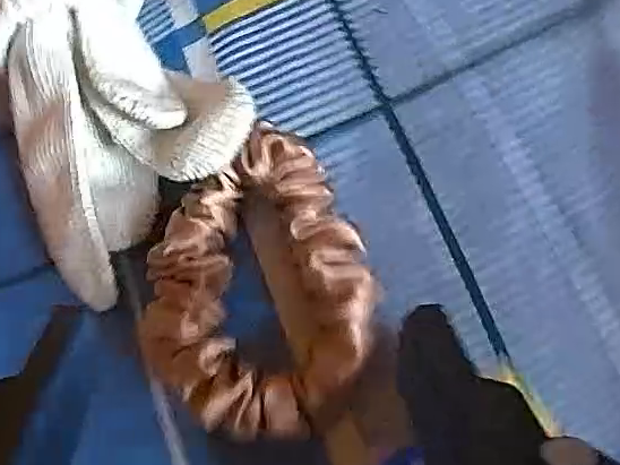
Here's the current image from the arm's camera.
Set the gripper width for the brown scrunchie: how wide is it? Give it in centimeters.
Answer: around 5.7 cm
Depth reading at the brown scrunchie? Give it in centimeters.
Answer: around 14.5 cm
